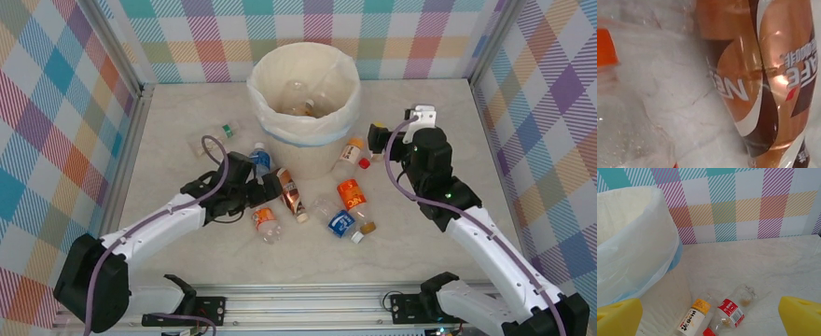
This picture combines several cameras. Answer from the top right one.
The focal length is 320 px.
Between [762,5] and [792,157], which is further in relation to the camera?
[792,157]

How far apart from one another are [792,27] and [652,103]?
0.09m

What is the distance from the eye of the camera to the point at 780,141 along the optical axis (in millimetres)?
177

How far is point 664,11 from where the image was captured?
0.583 feet

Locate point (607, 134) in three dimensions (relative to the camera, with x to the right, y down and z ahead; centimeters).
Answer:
(-4.2, 2.1, 13.3)

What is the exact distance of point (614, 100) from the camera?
138 millimetres

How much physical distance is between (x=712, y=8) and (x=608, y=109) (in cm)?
6.4

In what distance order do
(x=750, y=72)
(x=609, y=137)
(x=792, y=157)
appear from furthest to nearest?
1. (x=792, y=157)
2. (x=750, y=72)
3. (x=609, y=137)

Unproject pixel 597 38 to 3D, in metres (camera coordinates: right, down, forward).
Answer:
(-0.048, -0.019, 0.135)

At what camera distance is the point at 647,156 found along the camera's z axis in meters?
0.14

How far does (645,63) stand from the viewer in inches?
6.96

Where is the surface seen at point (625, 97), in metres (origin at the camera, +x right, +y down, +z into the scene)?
(-0.037, 0.006, 0.142)

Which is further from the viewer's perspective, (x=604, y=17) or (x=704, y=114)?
(x=704, y=114)

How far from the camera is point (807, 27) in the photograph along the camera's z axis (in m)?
0.15

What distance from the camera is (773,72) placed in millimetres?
153

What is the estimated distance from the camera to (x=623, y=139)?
135 millimetres

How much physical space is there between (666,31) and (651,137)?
0.07 meters

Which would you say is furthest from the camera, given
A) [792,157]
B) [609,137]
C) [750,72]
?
[792,157]

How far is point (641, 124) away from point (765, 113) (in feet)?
0.21

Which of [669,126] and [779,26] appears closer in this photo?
[779,26]

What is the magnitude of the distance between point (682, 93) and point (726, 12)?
0.06m

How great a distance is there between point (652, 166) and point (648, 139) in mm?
12

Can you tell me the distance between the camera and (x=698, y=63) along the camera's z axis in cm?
19.3
